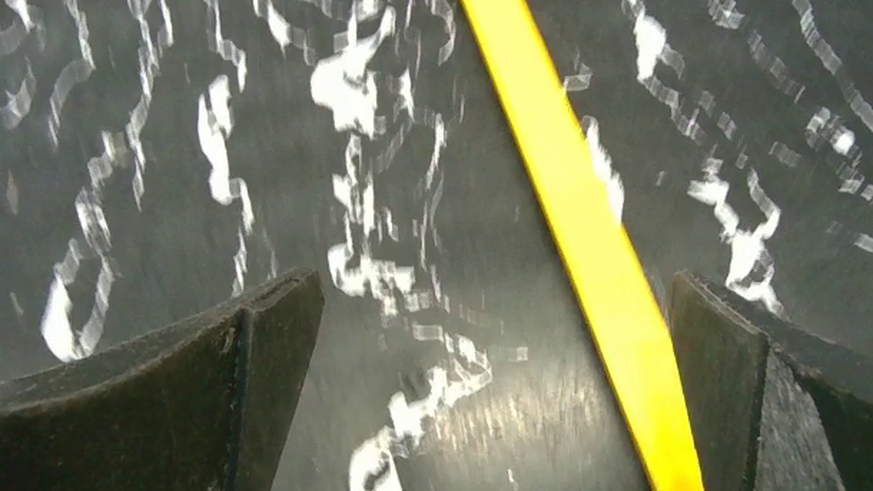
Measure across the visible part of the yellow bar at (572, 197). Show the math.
True size: about 2.2 cm
Endpoints: (544, 209), (602, 186)
Size in pixels = sqrt((602 - 544)^2 + (209 - 186)^2) = 62 px
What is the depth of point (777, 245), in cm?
22.0
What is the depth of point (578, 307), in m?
0.211
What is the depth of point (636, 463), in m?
0.191
